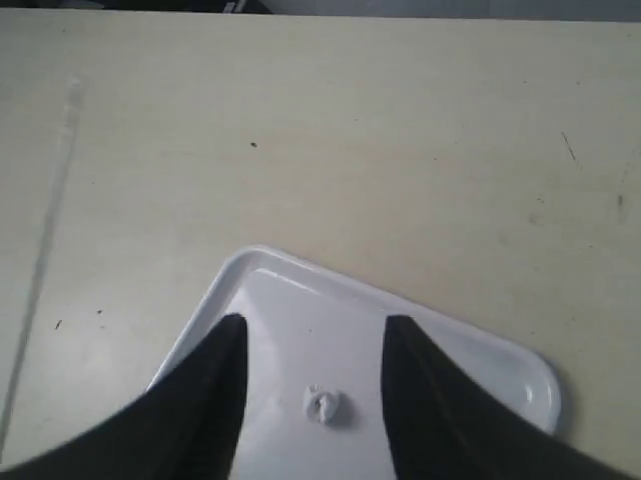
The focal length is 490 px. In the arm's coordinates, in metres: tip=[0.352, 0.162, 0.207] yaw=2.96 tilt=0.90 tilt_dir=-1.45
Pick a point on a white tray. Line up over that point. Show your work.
White tray: at (314, 319)
Spot straight below the gripper: (434, 431)
Offset right in the picture ~ -0.079 m
Offset up in the picture ~ 0.077 m
Picture right, in the arm's axes = (cos(yaw), sin(yaw)) = (cos(2.96), sin(2.96)) = (-0.984, 0.181)
Picture up, in the arm's axes = (-sin(yaw), cos(yaw)) = (-0.181, -0.984)
Move = offset right * picture right + offset up * picture up = -0.079 * (-0.984, 0.181) + 0.077 * (-0.181, -0.984) = (0.064, -0.090) m
Goal = tip + move = (0.352, 0.162) + (0.064, -0.090) = (0.416, 0.072) m
Distance to move = sqrt(0.064**2 + (-0.090)**2) = 0.110 m
Lined up already (within 0.02 m)? 0.110 >= 0.02, so no
